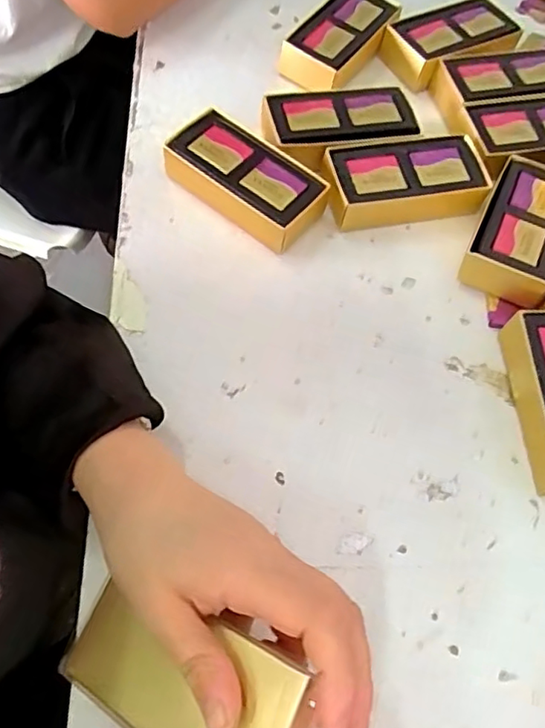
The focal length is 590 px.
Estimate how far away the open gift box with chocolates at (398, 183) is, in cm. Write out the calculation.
Edge pixels: (329, 203), (492, 182)
Real size ≈ 12.4 cm
Apparent size = √((492 - 329)² + (203 - 182)²) = 164 px
Distance = focal length · real size / apparent size = 590 · 12.4 / 164 = 44.6 cm
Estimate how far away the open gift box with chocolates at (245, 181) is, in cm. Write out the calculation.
Edge pixels: (177, 131), (311, 225)
Real size ≈ 12.1 cm
Apparent size = √((311 - 177)² + (225 - 131)²) = 164 px
Distance = focal length · real size / apparent size = 590 · 12.1 / 164 = 43.5 cm
